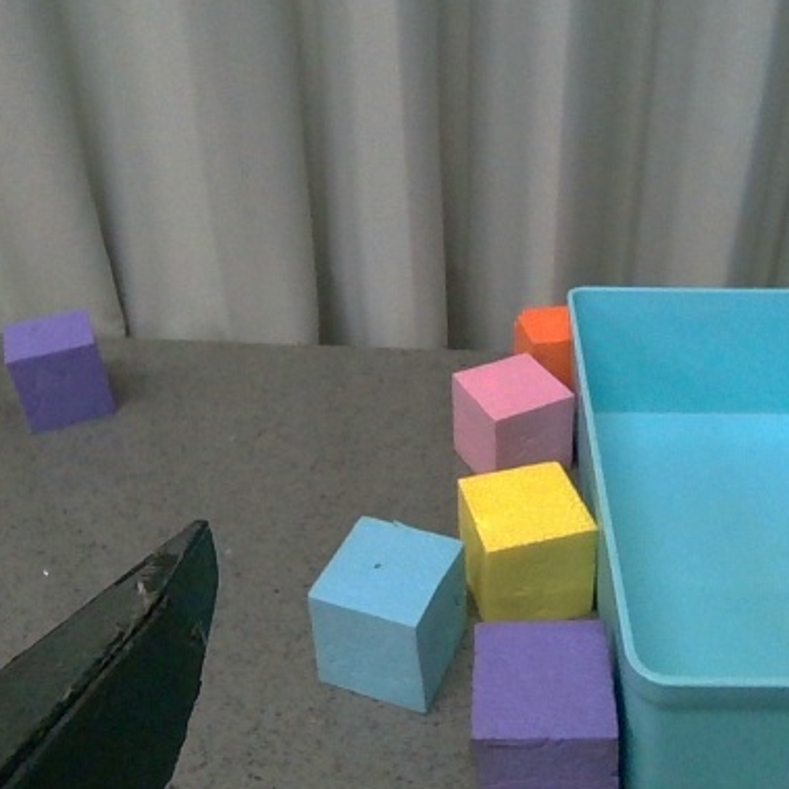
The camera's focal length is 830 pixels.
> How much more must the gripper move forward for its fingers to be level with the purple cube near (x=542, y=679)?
approximately 154 millimetres
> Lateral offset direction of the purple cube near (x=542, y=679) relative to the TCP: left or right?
right
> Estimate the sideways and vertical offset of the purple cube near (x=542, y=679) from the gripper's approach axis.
right 21 millimetres / down 217 millimetres
